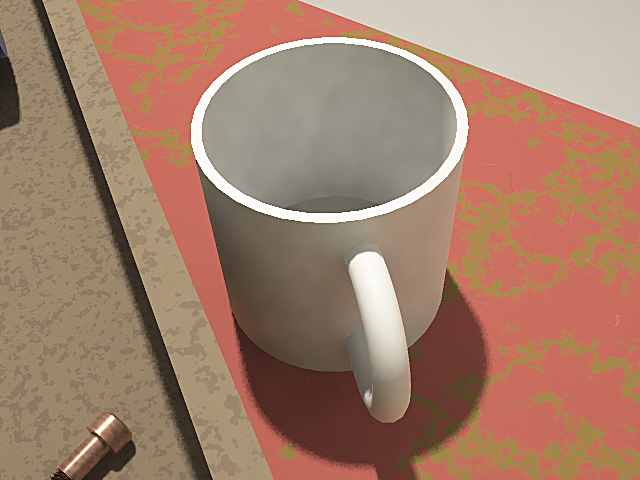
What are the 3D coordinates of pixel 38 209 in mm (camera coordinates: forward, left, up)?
(286, 113, 12)

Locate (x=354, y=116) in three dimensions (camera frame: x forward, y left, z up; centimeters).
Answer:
(25.0, -1.2, 4.3)

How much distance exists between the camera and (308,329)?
8.62 inches

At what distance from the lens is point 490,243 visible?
26.9 cm

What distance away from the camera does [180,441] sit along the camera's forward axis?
221 mm

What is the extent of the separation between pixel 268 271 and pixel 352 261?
0.029 m

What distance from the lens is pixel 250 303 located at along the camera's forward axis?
8.83 inches

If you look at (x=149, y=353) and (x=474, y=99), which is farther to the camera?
(x=474, y=99)

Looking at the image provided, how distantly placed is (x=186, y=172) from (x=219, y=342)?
0.086 m

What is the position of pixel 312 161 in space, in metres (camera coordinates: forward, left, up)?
(0.267, 0.003, 0.029)

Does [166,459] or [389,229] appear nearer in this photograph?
[389,229]

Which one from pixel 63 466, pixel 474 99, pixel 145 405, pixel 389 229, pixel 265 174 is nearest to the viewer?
pixel 389 229

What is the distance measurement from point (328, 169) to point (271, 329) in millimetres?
73

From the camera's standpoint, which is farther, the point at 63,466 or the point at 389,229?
the point at 63,466

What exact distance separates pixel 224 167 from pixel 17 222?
4.00 inches

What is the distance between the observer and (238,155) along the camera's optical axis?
241 mm

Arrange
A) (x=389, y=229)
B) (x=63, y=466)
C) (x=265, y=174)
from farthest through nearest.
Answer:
(x=265, y=174)
(x=63, y=466)
(x=389, y=229)

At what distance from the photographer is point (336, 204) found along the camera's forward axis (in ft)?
0.918

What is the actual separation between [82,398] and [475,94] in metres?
0.211

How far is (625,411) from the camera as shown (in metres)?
0.224

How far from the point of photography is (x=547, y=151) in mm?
300

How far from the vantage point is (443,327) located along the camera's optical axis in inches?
9.71

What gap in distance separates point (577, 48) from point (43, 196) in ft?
5.103
